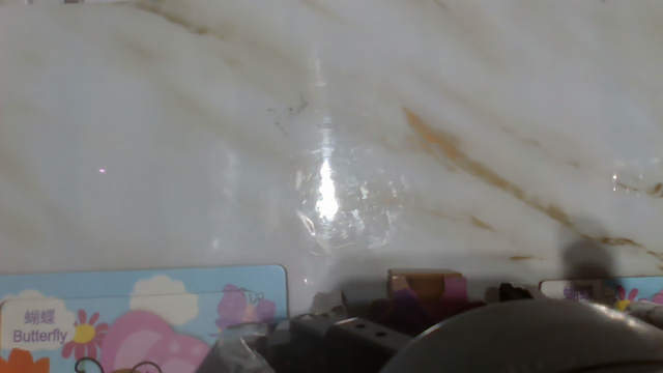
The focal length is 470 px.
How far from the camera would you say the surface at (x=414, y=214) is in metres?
Roughly 0.23 m
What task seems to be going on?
Possibly doing a puzzle
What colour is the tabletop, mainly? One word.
White
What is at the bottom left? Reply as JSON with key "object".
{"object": "butterfly puzzle board"}
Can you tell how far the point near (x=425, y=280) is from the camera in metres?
Roughly 0.20 m
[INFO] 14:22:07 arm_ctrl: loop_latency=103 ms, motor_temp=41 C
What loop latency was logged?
103 ms
